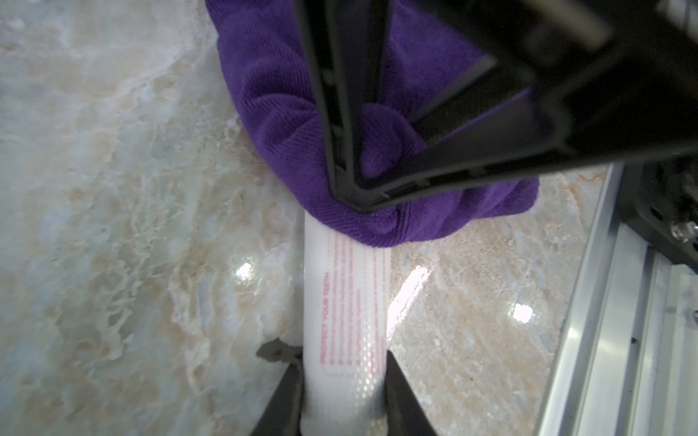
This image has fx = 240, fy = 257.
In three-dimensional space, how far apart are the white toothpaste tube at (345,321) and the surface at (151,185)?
9.6 centimetres
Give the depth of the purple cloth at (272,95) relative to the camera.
9.0 centimetres
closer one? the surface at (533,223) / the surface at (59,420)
The surface at (59,420)
